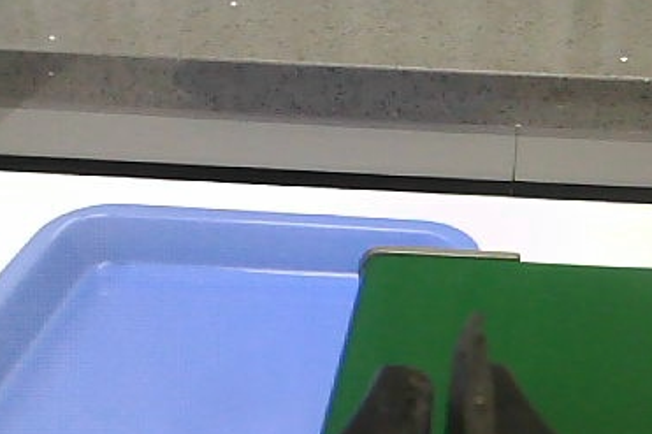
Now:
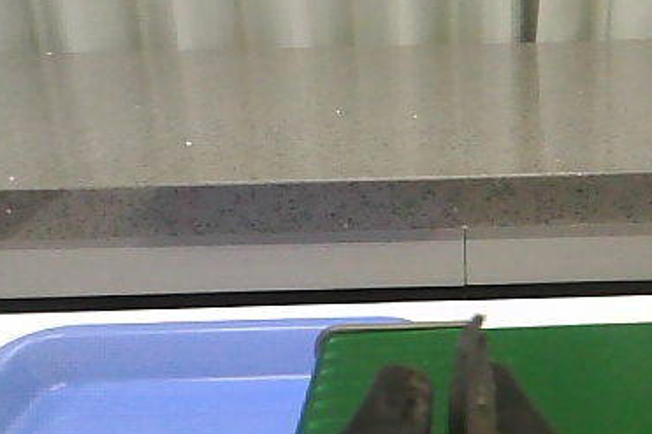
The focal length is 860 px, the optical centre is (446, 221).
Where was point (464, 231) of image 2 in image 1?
[517, 129]
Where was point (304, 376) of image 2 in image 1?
[352, 278]
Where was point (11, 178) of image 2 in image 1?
[52, 36]
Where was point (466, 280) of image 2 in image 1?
[514, 176]
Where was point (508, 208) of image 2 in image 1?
[566, 108]
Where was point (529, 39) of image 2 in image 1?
out of view
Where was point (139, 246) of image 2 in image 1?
[183, 118]
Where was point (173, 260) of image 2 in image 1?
[217, 135]
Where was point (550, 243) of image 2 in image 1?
[606, 147]
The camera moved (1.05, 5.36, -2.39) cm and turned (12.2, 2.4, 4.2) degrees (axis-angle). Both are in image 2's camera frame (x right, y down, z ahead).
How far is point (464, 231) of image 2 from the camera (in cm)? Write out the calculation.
Match in image 1: (517, 129)
Lens distortion: small
With the camera's turn undone = (517, 129) rotated by (-12.2, -2.4, -4.2) degrees = (481, 309)
Shift in y = 309 − 231 = 78 px
Pixels from centre = 309 − 221 = 88 px
Depth = (focal length × move down − pixels from centre × move ahead) ÷ shift = (860 × 5.36 − 88 × (-2.39)) ÷ 78 = (4609.6 − (-210.32)) ÷ 78 = 4819.92 ÷ 78 = 61.8 cm
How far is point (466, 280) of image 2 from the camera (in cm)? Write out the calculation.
Match in image 1: (514, 176)
Lens distortion: small
With the camera's turn undone = (514, 176) rotated by (-12.2, -2.4, -4.2) degrees = (482, 356)
Shift in y = 356 − 280 = 76 px
Pixels from centre = 356 − 221 = 135 px
Depth = (focal length × move down − pixels from centre × move ahead) ÷ shift = (860 × 5.36 − 135 × (-2.39)) ÷ 76 = (4609.6 − (-322.65)) ÷ 76 = 4932.25 ÷ 76 = 64.9 cm
